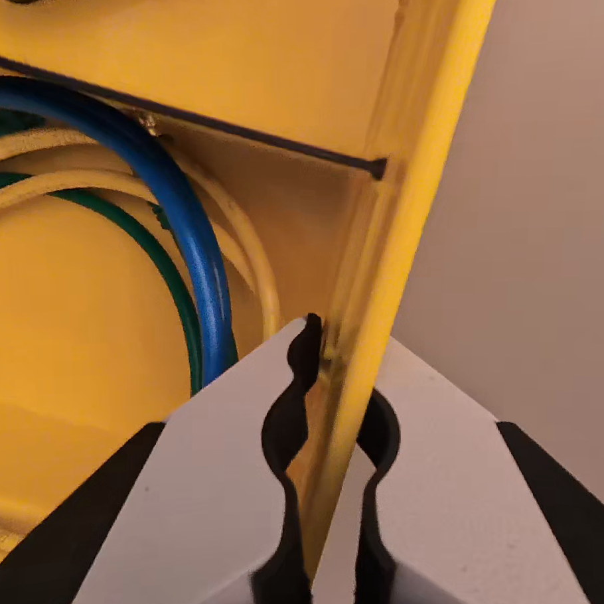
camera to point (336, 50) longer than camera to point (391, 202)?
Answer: yes
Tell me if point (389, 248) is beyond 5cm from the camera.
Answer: yes
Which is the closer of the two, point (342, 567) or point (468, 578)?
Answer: point (468, 578)
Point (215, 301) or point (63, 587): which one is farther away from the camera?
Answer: point (215, 301)
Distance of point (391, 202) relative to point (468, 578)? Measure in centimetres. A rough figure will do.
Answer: 7cm
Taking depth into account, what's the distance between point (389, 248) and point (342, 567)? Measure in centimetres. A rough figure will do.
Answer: 19cm
